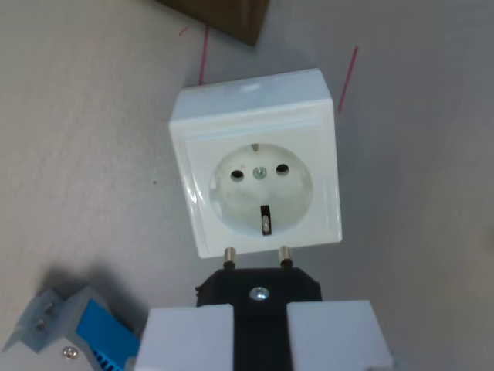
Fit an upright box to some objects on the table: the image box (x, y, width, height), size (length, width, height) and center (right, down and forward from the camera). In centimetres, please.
- white power socket: [170, 70, 172, 187]; [6.1, 5.9, 5.1]; [0.5, -1.2, 20.1] cm

